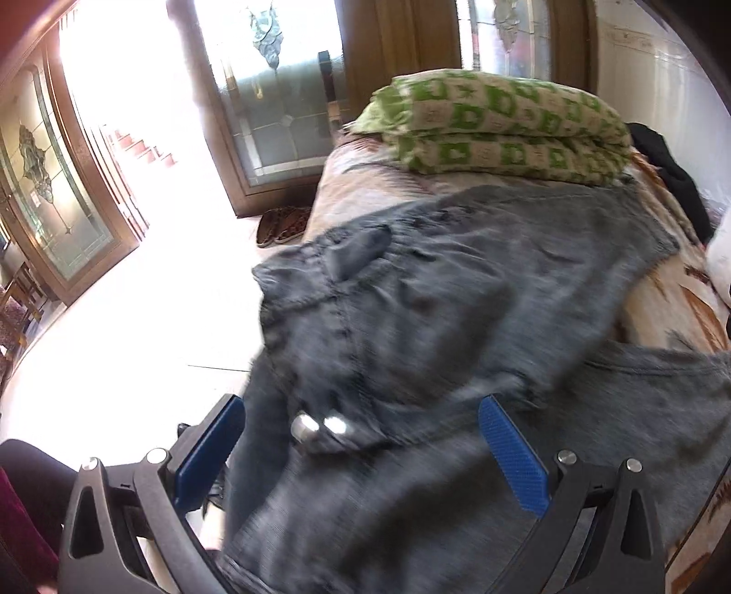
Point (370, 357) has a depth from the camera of 17.1 cm.
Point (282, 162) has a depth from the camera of 102.3 cm.
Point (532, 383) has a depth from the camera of 13.3 cm.
